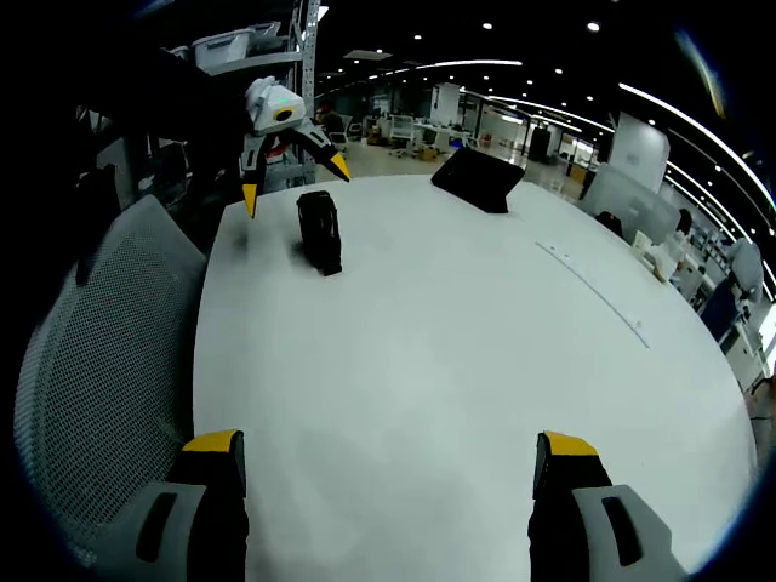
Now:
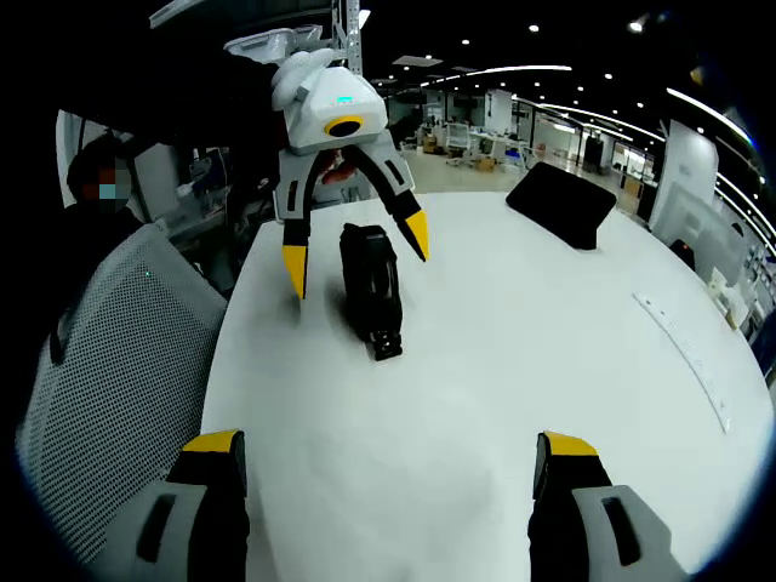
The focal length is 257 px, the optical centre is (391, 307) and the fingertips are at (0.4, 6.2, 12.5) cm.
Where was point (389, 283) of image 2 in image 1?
[332, 222]
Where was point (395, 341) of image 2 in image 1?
[337, 261]
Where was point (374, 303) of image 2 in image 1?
[321, 237]
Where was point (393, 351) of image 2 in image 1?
[336, 268]
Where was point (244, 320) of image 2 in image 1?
[221, 283]
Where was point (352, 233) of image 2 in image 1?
[306, 197]
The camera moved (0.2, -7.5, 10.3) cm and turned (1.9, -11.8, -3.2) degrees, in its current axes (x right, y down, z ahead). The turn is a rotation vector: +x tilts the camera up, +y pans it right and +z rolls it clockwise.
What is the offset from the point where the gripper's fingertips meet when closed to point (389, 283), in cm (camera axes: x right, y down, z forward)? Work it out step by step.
In image 1: (332, 222)
Lens distortion: too large to triangulate
Estimated depth ≈ 20.8 cm
Right of the camera = (x − centre x) × depth ÷ focal length = (389 − 391) × 20.8 ÷ 257 = -0.2 cm
Down from the camera = (y − centre y) × depth ÷ focal length = (283 − 307) × 20.8 ÷ 257 = -1.9 cm
Offset = (right, down, depth) − fingertips = (-0.2, -1.9, 20.8) − (0.4, 6.2, 12.5) = (-0.6, -8.1, 8.3) cm
Between the fingers? no
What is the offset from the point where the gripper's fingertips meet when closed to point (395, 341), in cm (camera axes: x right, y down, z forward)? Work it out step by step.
In image 1: (337, 261)
Lens distortion: small
Corrected for the turn = (337, 261) rotated by (-1.9, 11.8, 3.2) degrees = (393, 269)
Disparity in y = 269 − 341 = -72 px
Pixels from centre = 269 − 307 = -38 px
Depth = (focal length × move down − pixels from centre × move ahead) ÷ disparity = (257 × (-7.5) − (-38) × 10.3) ÷ (-72) = (-1927.5 − (-391.4)) ÷ (-72) = -1536.1 ÷ (-72) = 21.3 cm
Right of the camera = (x − centre x) × depth ÷ focal length = (395 − 391) × 21.3 ÷ 257 = 0.3 cm
Down from the camera = (y − centre y) × depth ÷ focal length = (341 − 307) × 21.3 ÷ 257 = 2.8 cm
Offset = (right, down, depth) − fingertips = (0.3, 2.8, 21.3) − (0.4, 6.2, 12.5) = (-0.1, -3.4, 8.8) cm
Between the fingers? no
